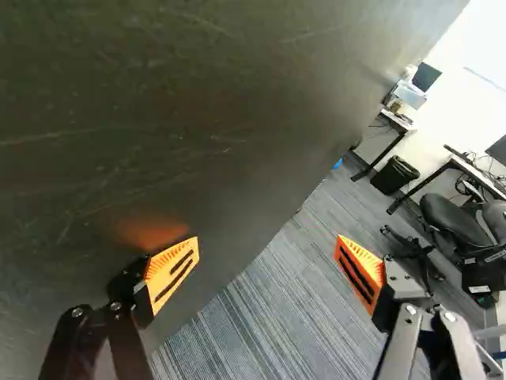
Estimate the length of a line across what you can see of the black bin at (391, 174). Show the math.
Physical size ≈ 32.2 cm
Edge pixels: (383, 167), (403, 185)
Size in pixels = √((403 − 383)² + (185 − 167)²) = 27 px
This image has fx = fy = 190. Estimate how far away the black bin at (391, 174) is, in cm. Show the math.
Depth = focal length × physical size / size in pixels = 190 × 32.2 / 27 = 226.6 cm
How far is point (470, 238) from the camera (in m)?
1.156
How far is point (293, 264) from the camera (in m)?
1.180
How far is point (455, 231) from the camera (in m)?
1.175
